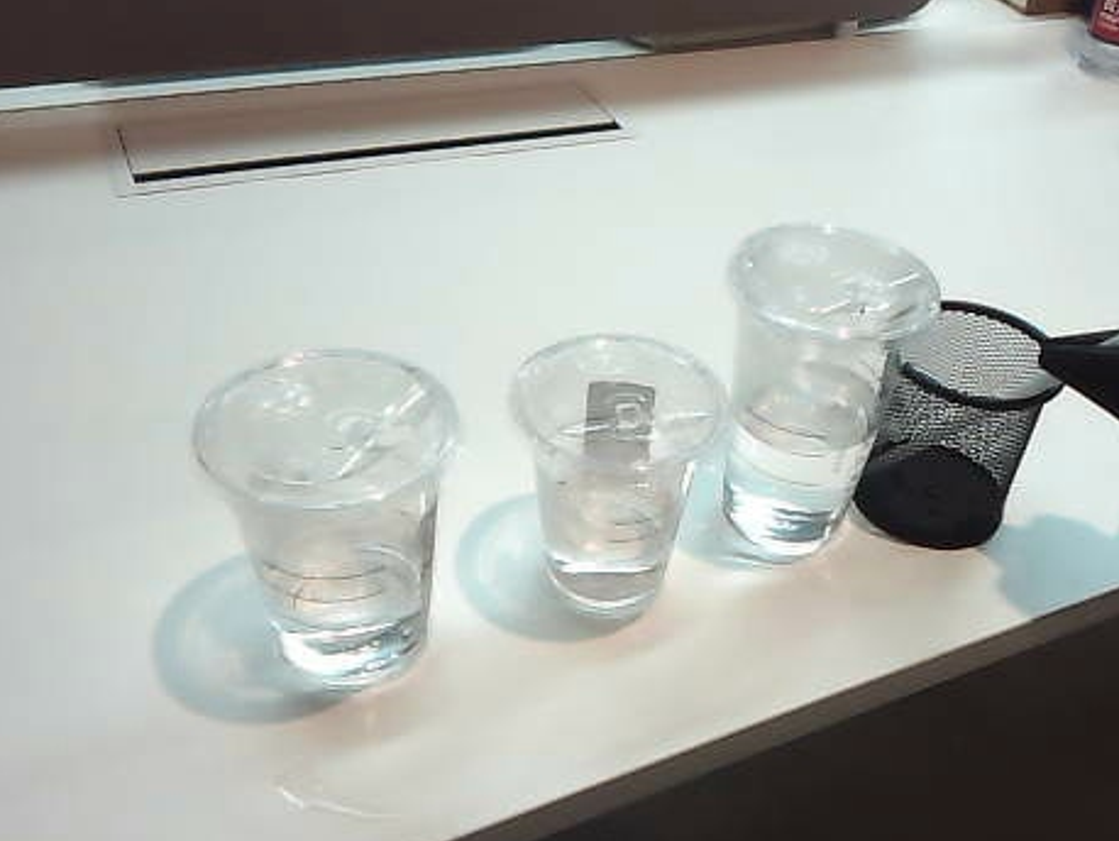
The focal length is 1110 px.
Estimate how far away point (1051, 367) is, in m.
0.515
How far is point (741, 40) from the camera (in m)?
1.108
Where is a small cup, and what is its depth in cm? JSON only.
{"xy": [326, 448], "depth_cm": 41.6}
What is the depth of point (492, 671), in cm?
49.7
